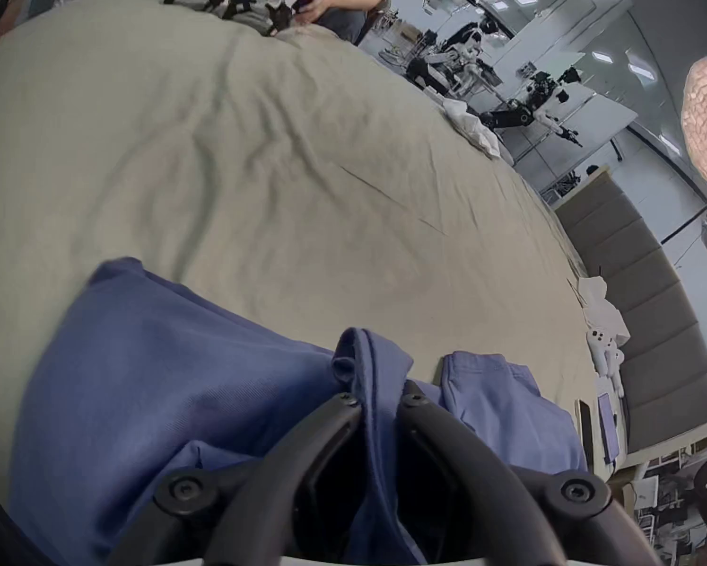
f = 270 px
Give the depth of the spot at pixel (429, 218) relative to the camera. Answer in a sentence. The spot at pixel (429, 218) is at a depth of 0.315m.
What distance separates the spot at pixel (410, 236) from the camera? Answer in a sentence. Looking through the camera, the spot at pixel (410, 236) is about 0.274m away.
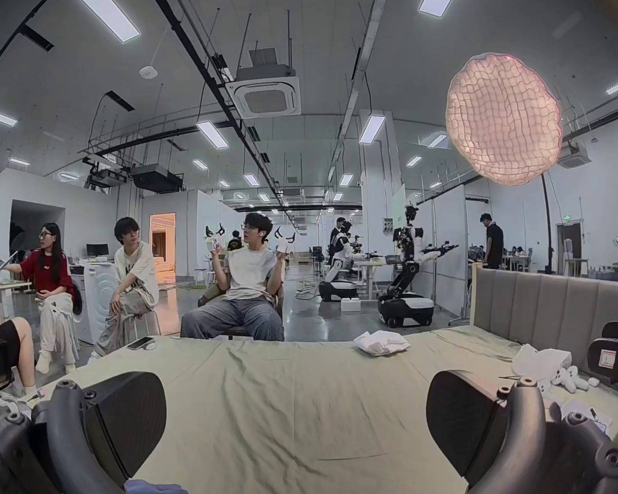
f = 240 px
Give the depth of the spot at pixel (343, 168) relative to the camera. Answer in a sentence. The spot at pixel (343, 168) is at a depth of 7.430m.
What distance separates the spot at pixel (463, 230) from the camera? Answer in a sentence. Looking through the camera, the spot at pixel (463, 230) is about 2.647m away.
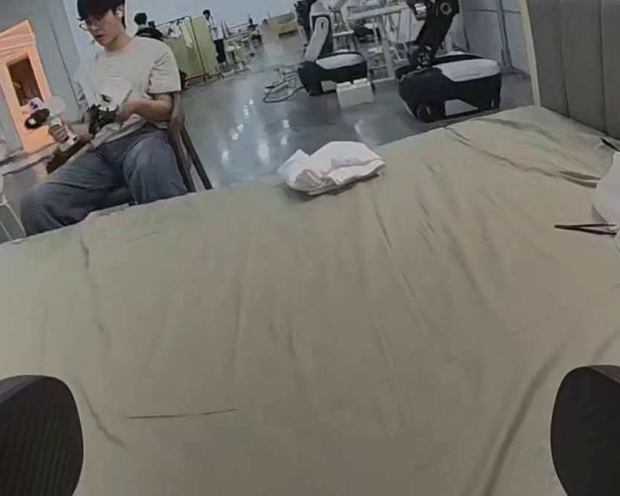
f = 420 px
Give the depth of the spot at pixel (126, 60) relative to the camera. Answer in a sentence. The spot at pixel (126, 60) is at a depth of 1.517m.
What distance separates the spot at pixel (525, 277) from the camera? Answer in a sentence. Looking through the camera, the spot at pixel (525, 277) is about 0.563m away.
